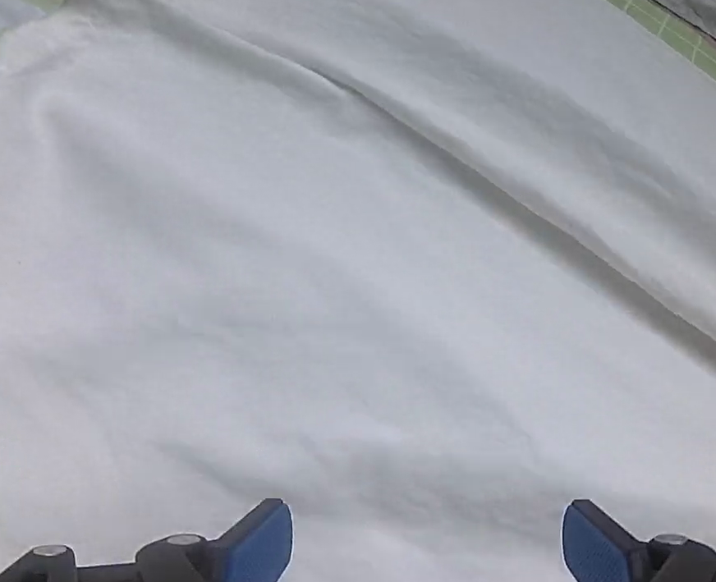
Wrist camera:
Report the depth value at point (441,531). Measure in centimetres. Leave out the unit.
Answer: 19.3
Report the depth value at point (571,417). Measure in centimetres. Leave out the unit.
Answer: 21.7
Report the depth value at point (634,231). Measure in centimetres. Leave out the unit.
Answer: 27.4
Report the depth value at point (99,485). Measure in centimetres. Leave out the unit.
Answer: 17.7
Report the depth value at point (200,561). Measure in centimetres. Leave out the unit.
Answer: 9.4
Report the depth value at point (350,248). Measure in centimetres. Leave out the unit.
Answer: 24.2
